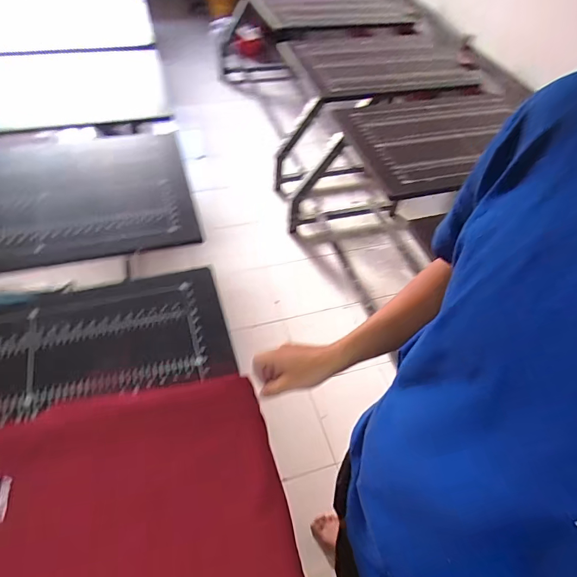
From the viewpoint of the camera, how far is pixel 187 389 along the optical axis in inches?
24.46

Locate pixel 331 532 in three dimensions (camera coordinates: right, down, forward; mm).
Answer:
(134, 768, 1302)

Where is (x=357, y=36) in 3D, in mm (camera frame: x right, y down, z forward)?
(275, -999, 1638)

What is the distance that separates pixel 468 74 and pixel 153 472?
164.7 centimetres

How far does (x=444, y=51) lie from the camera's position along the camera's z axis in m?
1.648

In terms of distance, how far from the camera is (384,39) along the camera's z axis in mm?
1652

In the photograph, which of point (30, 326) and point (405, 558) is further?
point (30, 326)

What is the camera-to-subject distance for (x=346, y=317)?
186.0 cm

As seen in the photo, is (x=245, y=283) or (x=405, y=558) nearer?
(x=405, y=558)

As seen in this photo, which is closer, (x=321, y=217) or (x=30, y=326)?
(x=30, y=326)

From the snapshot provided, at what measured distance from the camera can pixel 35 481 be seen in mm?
533

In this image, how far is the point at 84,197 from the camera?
34.68 inches

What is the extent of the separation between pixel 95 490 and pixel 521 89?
166.6 centimetres

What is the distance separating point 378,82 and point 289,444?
1.275 metres

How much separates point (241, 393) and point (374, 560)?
0.276 m

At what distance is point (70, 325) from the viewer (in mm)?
706

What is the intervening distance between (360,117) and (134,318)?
892 mm

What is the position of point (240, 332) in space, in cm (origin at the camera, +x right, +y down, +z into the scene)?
(-20.2, 18.6, 175.7)

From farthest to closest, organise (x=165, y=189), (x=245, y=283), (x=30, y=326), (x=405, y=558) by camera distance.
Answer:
(x=245, y=283) → (x=165, y=189) → (x=30, y=326) → (x=405, y=558)

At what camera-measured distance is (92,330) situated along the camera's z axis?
697 mm

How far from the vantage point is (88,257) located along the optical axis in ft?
2.672

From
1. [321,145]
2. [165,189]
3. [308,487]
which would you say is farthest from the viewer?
[321,145]

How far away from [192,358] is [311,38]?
1.424m
